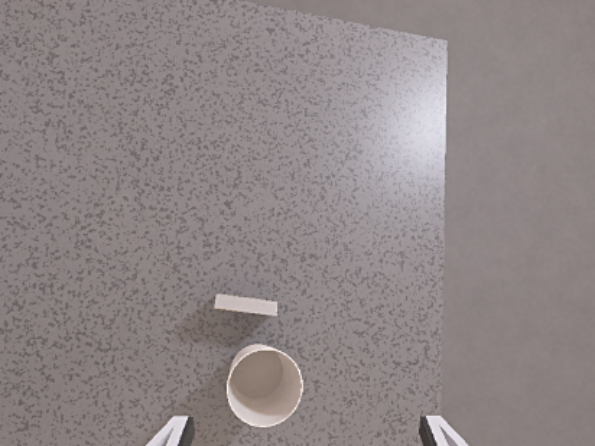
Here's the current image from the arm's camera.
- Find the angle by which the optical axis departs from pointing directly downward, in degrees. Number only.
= 14
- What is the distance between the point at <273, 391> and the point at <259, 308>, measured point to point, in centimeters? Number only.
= 10.4
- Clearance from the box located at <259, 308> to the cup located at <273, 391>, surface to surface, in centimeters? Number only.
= 3.3
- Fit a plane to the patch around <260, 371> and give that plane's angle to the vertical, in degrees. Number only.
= 90
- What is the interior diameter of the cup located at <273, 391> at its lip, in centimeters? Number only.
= 7.0
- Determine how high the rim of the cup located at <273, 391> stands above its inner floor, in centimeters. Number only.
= 9.1
